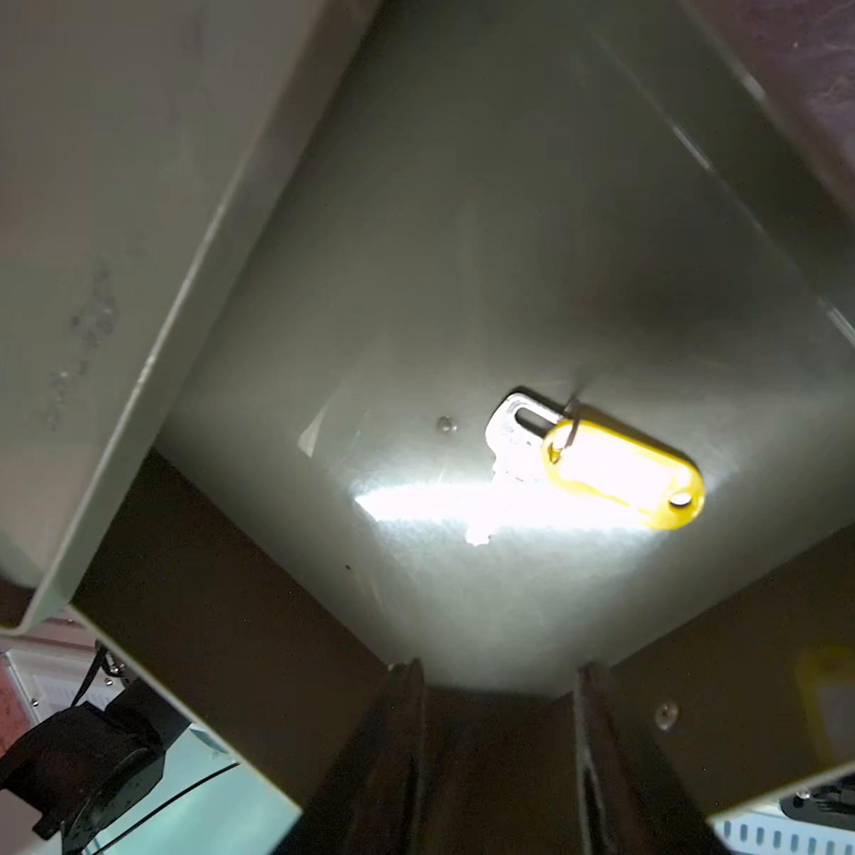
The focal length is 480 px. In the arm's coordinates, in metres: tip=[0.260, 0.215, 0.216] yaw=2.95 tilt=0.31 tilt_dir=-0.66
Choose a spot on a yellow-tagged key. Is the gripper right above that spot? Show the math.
Yellow-tagged key: at (598, 461)
Spot straight below the gripper: (551, 522)
Error right in the image ~ 0.013 m
Error up in the image ~ 0.023 m
Image right, in the arm's axes = (cos(yaw), sin(yaw)) = (cos(2.95), sin(2.95)) = (-0.982, 0.190)
Image up, in the arm's axes = (-sin(yaw), cos(yaw)) = (-0.190, -0.982)
Move = error right * image right + error up * image up = 0.013 * (-0.982, 0.190) + 0.023 * (-0.190, -0.982) = (-0.017, -0.020) m
Goal = tip + move = (0.260, 0.215) + (-0.017, -0.020) = (0.243, 0.195) m
Distance to move = sqrt((-0.017)**2 + (-0.020)**2) = 0.026 m
Lined up (within 0.02 m)? 0.026 >= 0.02, so no
